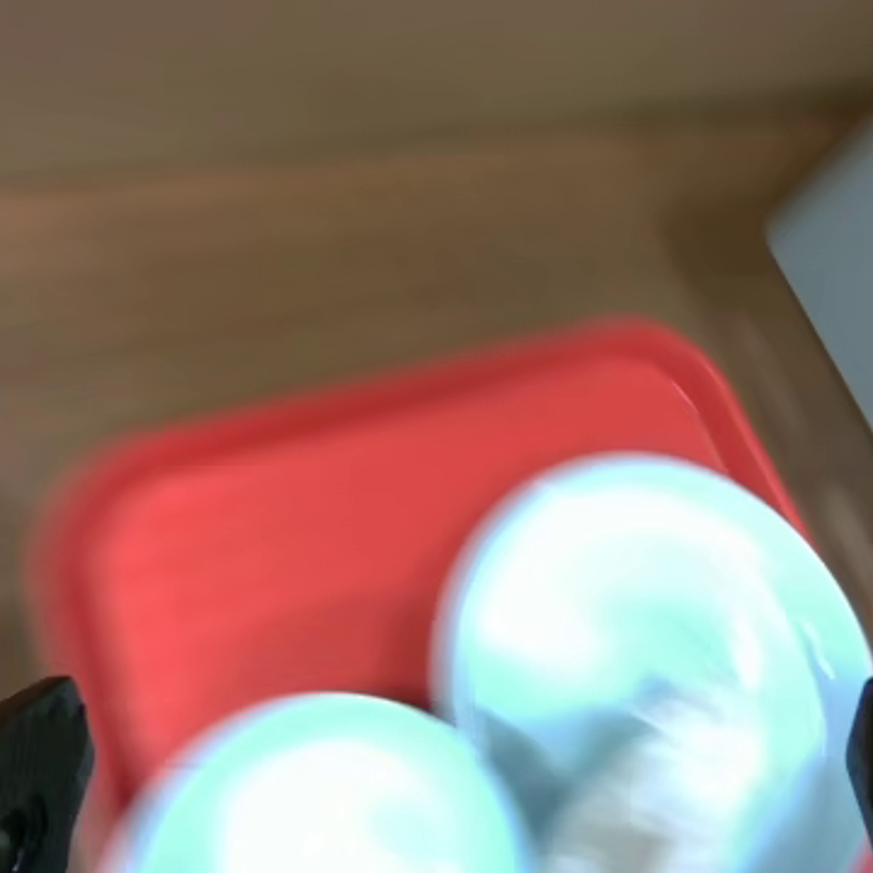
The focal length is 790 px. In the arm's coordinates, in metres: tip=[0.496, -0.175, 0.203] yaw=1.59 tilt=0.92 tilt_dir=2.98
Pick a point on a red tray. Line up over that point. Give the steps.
Red tray: at (250, 541)
Going straight down, the gripper lands at: (348, 774)
Error right in the image ~ -0.039 m
Error up in the image ~ 0.084 m
Image right, in the arm's axes = (cos(yaw), sin(yaw)) = (cos(1.59), sin(1.59)) = (-0.019, 1.000)
Image up, in the arm's axes = (-sin(yaw), cos(yaw)) = (-1.000, -0.019)
Move = error right * image right + error up * image up = -0.039 * (-0.019, 1.000) + 0.084 * (-1.000, -0.019) = (-0.083, -0.041) m
New position = tip + move = (0.496, -0.175) + (-0.083, -0.041) = (0.413, -0.216) m
Length of the move = sqrt((-0.083)**2 + (-0.041)**2) = 0.093 m
Lined up before moving (within 0.02 m)? 0.093 >= 0.02, so no
